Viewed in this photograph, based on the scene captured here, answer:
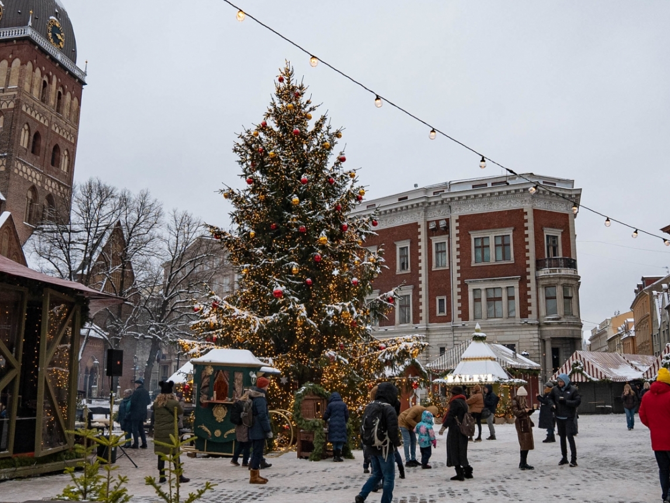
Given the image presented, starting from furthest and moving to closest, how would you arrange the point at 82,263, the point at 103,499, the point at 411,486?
the point at 82,263, the point at 411,486, the point at 103,499

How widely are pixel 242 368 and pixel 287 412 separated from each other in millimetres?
1822

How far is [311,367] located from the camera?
54.8 ft

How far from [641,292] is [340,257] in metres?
64.2

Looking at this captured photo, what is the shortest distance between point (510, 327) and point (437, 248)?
6932 mm

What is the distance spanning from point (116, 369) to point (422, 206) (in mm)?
31565

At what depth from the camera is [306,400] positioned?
564 inches

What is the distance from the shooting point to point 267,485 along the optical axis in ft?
34.0

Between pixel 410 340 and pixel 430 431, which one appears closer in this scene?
pixel 430 431

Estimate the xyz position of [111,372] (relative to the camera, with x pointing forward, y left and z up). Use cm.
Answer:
(1480, 507, -274)

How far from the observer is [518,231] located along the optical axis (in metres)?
41.3

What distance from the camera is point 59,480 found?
10.3 meters

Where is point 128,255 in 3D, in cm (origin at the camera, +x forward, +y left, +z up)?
(3594, 1134, -24)

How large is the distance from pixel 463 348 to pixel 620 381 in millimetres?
9605

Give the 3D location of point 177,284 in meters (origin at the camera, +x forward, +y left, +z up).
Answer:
(37.58, 9.02, -1.89)

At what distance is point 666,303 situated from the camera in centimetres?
5794

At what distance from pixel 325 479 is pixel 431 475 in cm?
187

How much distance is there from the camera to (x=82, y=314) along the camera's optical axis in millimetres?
12247

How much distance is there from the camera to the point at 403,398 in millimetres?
22282

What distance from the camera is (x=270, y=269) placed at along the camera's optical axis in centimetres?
1712

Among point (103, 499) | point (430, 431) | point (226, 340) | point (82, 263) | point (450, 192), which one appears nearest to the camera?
point (103, 499)

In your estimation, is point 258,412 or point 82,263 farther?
point 82,263

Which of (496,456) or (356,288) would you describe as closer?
(496,456)
